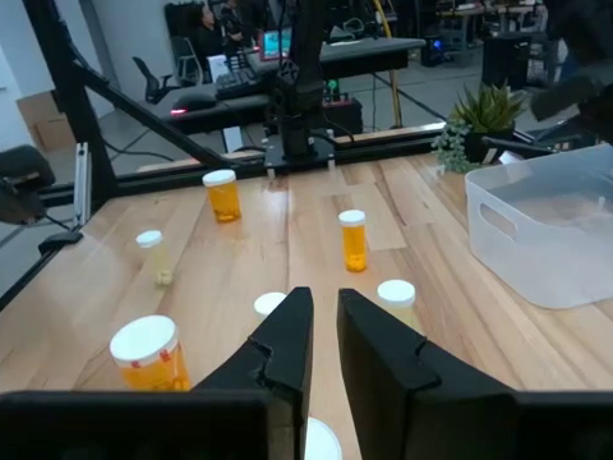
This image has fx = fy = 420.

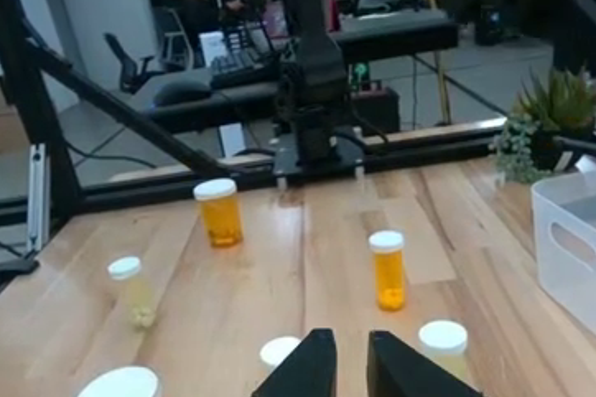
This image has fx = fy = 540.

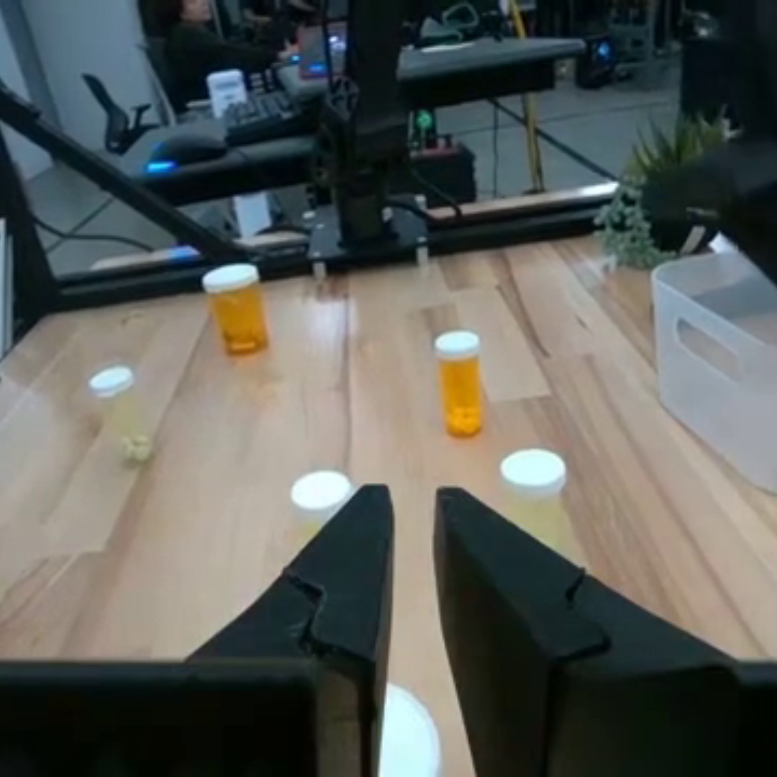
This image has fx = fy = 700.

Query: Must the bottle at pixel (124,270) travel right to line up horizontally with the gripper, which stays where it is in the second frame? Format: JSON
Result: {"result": true}
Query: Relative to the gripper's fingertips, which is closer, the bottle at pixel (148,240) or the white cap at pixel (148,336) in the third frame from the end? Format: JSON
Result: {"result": "white cap"}
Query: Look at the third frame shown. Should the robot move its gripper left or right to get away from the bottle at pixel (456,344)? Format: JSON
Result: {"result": "left"}
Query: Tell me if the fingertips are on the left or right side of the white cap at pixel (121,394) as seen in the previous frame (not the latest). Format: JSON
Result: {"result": "right"}
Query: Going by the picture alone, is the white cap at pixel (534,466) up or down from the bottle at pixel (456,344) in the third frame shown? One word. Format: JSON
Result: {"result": "down"}
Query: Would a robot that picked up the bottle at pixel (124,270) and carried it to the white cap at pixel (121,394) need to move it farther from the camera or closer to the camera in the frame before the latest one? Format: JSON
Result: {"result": "closer"}
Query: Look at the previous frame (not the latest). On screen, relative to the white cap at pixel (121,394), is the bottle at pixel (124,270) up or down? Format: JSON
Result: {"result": "up"}
